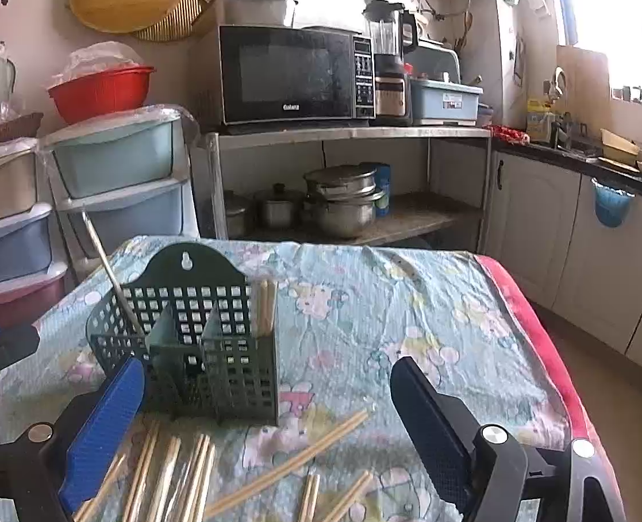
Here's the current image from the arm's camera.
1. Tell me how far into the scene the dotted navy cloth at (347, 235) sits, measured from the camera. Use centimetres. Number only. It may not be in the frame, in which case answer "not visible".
not visible
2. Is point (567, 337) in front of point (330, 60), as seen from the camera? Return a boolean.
False
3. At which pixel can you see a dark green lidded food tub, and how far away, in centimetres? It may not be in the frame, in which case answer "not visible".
not visible
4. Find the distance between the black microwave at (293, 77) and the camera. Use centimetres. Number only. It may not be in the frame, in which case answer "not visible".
82.7
